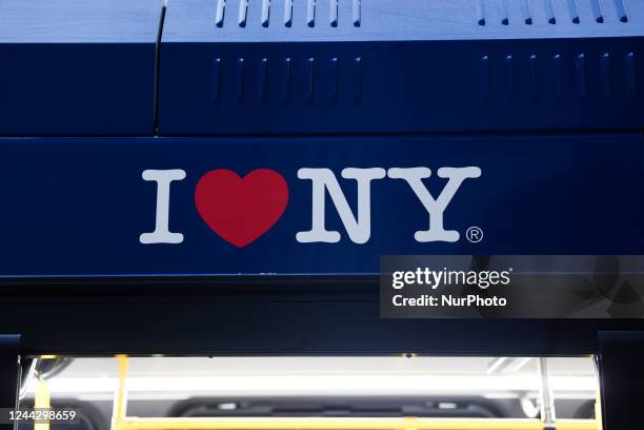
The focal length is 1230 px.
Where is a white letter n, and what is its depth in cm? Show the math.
Position in the image: (341, 204)
Edge pixels: (320, 241), (359, 169)
Size in pixels = sqrt((359 - 320)^2 + (241 - 169)^2) = 82 px
Real size: about 13.7 cm
Depth = focal length * real size / size in pixels = 1230 * 13.7 / 82 = 205.5 cm
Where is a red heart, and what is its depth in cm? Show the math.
Position in the image: (241, 202)
Edge pixels: (197, 206), (287, 199)
Size in pixels = sqrt((287 - 197)^2 + (206 - 199)^2) = 90 px
Real size: about 15.1 cm
Depth = focal length * real size / size in pixels = 1230 * 15.1 / 90 = 206.4 cm
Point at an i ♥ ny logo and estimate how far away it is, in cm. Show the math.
Position in the image: (272, 201)
Edge pixels: (158, 208), (480, 173)
Size in pixels = sqrt((480 - 158)^2 + (208 - 173)^2) = 324 px
Real size: about 54.0 cm
Depth = focal length * real size / size in pixels = 1230 * 54.0 / 324 = 205.0 cm
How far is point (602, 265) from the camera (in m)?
2.030
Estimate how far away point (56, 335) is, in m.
2.042
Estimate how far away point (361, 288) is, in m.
2.035
